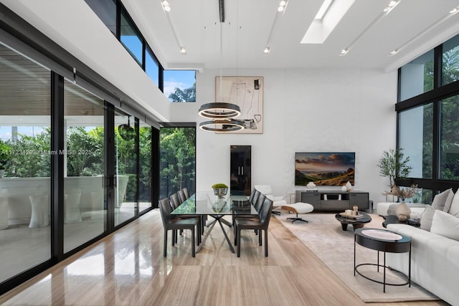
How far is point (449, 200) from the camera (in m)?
4.066
